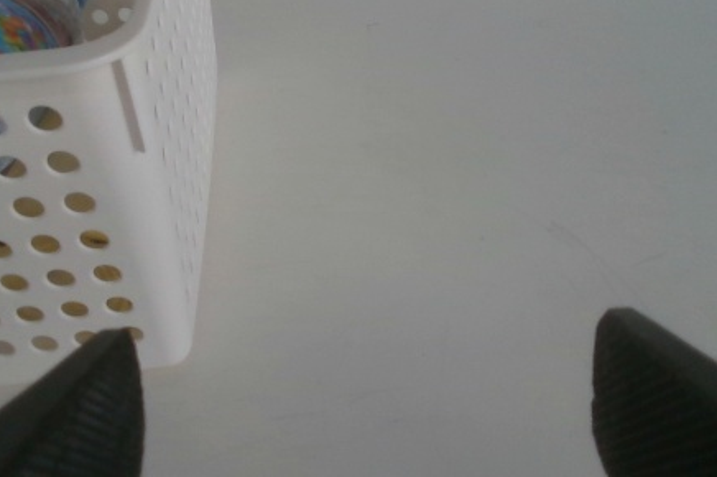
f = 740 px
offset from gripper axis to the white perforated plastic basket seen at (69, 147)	0.081m to the left, 0.004m up
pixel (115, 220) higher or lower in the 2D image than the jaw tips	higher
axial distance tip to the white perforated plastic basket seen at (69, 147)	0.096m
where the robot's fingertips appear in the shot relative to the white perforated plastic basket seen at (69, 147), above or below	below
